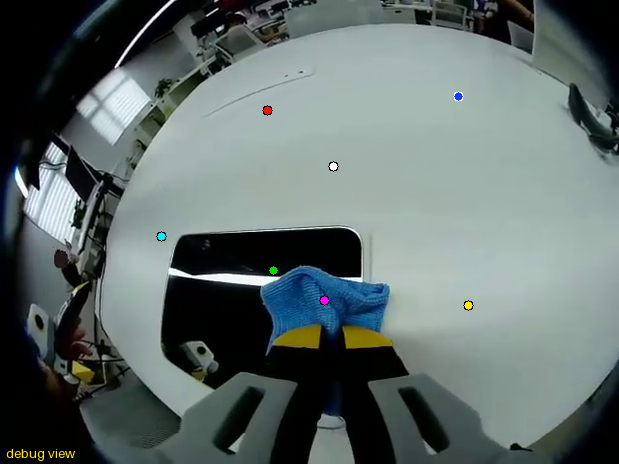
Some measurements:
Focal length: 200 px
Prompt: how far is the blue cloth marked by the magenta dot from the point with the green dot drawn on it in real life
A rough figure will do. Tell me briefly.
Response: 0.07 m or so.

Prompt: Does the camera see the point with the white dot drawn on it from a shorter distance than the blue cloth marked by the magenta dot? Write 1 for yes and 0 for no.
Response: 0

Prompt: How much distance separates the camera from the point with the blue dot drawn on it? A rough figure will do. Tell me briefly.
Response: About 0.19 m.

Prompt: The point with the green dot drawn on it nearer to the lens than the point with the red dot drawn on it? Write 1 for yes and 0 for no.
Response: 1

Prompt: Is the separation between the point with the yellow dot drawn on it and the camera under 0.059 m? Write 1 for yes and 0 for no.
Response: 0

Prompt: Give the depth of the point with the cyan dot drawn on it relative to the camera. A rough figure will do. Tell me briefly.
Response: 0.24 m.

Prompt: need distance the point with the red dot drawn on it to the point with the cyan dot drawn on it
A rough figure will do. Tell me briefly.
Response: I get 0.26 m.

